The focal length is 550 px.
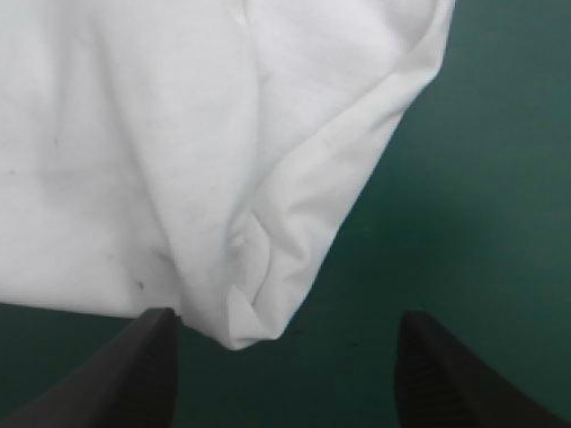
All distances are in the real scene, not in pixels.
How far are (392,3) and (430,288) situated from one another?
8.9cm

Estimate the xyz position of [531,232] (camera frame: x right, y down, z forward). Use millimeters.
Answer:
(76, 6, 174)

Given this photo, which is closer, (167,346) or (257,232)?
(167,346)

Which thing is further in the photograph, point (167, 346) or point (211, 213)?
point (211, 213)

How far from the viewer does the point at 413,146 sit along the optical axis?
0.17m

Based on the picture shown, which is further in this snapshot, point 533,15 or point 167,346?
point 533,15

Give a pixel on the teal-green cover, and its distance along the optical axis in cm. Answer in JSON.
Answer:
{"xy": [531, 128], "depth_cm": 16.9}

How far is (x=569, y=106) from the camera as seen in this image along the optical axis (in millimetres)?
167

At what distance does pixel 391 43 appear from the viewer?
0.17m

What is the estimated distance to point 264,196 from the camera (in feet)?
0.55

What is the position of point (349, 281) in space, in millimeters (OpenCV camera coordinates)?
(21, 22, 184)

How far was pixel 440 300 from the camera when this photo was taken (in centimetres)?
18.1

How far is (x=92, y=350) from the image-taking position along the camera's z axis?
7.79 inches

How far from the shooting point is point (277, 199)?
0.17 meters

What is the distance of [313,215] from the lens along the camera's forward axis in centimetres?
17.1

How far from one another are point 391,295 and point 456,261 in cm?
2.3

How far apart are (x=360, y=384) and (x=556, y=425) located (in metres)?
0.11
